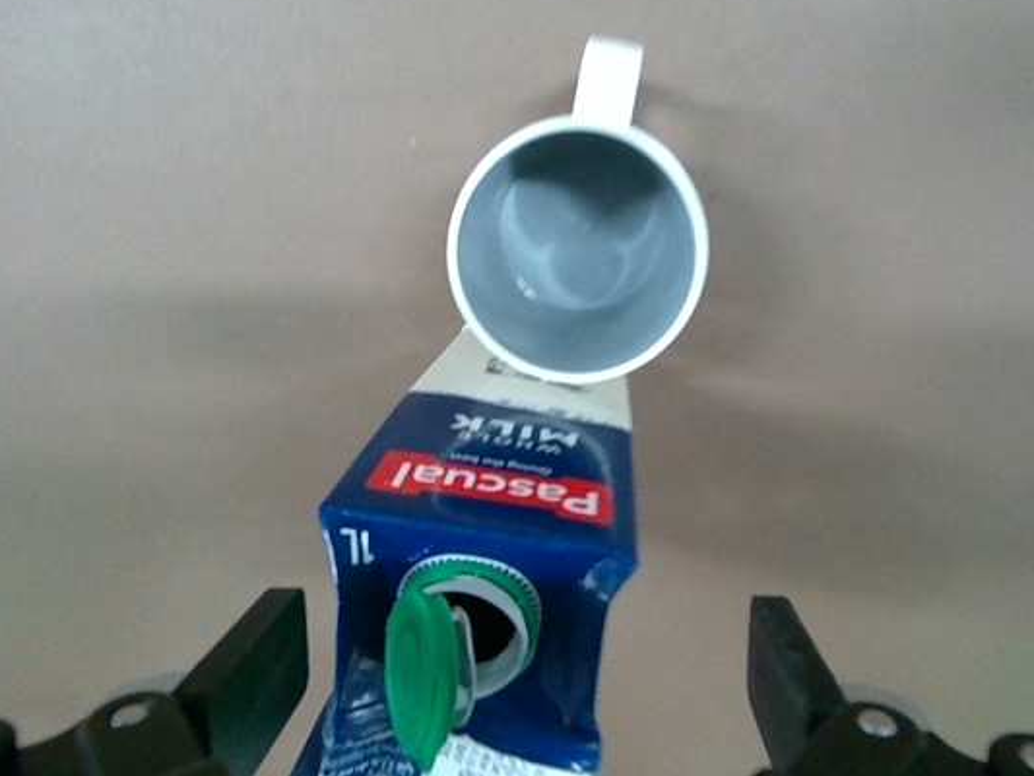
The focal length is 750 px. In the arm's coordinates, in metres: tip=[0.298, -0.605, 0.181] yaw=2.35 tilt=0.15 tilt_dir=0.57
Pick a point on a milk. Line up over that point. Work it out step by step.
Milk: pixel (485, 625)
Spot straight below the gripper: (529, 636)
Offset right in the picture ≈ -0.008 m
Offset up in the picture ≈ 0.008 m
Picture right, in the arm's axes = (cos(yaw), sin(yaw)) = (cos(2.35), sin(2.35)) = (-0.703, 0.711)
Picture up, in the arm's axes = (-sin(yaw), cos(yaw)) = (-0.711, -0.703)
Move = offset right * picture right + offset up * picture up = -0.008 * (-0.703, 0.711) + 0.008 * (-0.711, -0.703) = (0.000, -0.011) m
New position = tip + move = (0.298, -0.605) + (0.000, -0.011) = (0.298, -0.616) m
Length of the move = sqrt(0.000^2 + (-0.011)^2) = 0.011 m
Lined up before moving (within 0.02 m)? 0.011 < 0.02, so yes
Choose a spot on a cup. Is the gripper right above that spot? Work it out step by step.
Cup: pixel (577, 247)
Spot straight below the gripper: (529, 636)
Offset right in the picture ≈ 0.007 m
Offset up in the picture ≈ 0.067 m
Picture right, in the arm's axes = (cos(yaw), sin(yaw)) = (cos(2.35), sin(2.35)) = (-0.703, 0.711)
Picture up, in the arm's axes = (-sin(yaw), cos(yaw)) = (-0.711, -0.703)
Move = offset right * picture right + offset up * picture up = 0.007 * (-0.703, 0.711) + 0.067 * (-0.711, -0.703) = (-0.053, -0.042) m
New position = tip + move = (0.298, -0.605) + (-0.053, -0.042) = (0.245, -0.647) m
Length of the move = sqrt((-0.053)^2 + (-0.042)^2) = 0.068 m
Lined up (within 0.02 m)? 0.068 >= 0.02, so no
